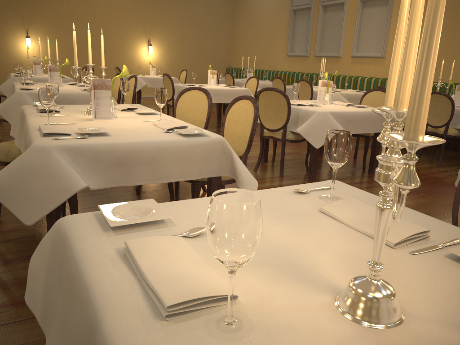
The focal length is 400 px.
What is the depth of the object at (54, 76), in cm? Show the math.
Opposite edges: (58, 65), (60, 87)
Actual span ≈ 28.3 cm
Span in the image = √((60 - 58)² + (87 - 65)²) = 22 px
Depth = focal length × actual span / span in the image = 400 × 28.3 / 22 = 514.5 cm
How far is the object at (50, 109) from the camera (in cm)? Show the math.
Opposite edges: (37, 109), (60, 111)
Actual span ≈ 17.6 cm
Span in the image = √((60 - 37)² + (111 - 109)²) = 23 px
Depth = focal length × actual span / span in the image = 400 × 17.6 / 23 = 306.1 cm
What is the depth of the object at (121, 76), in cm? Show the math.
Opposite edges: (125, 64), (112, 117)
Actual span ≈ 38.9 cm
Span in the image = √((125 - 112)² + (117 - 64)²) = 55 px
Depth = focal length × actual span / span in the image = 400 × 38.9 / 55 = 282.9 cm
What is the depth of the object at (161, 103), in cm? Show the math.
Opposite edges: (160, 87), (160, 120)
Actual span ≈ 22.5 cm
Span in the image = 120 - 87 = 33 px
Depth = focal length × actual span / span in the image = 400 × 22.5 / 33 = 272.7 cm
